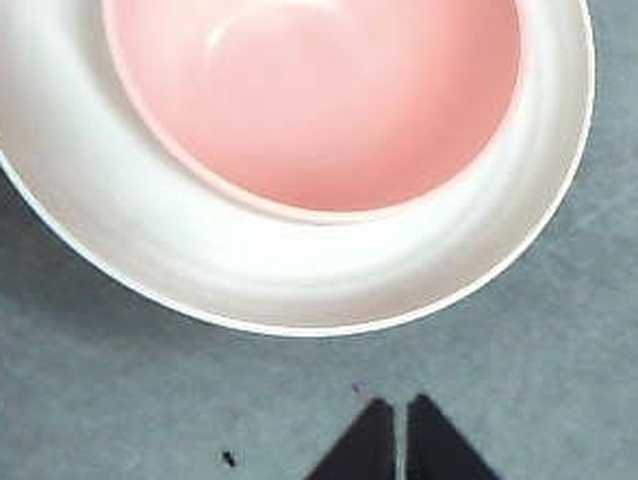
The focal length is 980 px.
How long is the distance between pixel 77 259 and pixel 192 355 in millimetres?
45

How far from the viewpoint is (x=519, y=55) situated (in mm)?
295

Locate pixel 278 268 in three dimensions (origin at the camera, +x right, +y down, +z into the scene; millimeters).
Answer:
(-12, 8, 294)

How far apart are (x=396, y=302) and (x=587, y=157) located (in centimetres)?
10.7

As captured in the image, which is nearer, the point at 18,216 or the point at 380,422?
the point at 380,422

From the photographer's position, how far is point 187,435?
29.5cm

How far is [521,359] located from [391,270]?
0.060 m

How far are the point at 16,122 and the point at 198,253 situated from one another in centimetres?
6.2

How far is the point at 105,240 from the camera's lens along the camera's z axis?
0.922 ft

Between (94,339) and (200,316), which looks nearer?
(200,316)

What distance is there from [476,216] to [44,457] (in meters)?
0.143

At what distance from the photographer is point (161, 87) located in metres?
0.302

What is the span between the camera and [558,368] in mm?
325

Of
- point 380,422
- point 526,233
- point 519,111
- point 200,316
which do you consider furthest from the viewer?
point 519,111

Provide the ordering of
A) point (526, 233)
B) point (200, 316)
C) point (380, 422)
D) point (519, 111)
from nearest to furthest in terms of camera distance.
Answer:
point (380, 422)
point (200, 316)
point (526, 233)
point (519, 111)

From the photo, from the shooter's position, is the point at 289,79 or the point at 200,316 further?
the point at 289,79

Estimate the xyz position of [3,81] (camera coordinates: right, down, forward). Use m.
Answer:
(-0.086, -0.044, 0.278)

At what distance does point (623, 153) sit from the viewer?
0.352 m

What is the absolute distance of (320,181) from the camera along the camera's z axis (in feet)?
1.008

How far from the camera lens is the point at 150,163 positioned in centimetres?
30.3

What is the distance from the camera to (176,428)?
0.967 feet

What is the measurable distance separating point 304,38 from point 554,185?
0.098m

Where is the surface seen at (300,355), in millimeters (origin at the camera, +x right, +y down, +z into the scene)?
(-6, 36, 310)
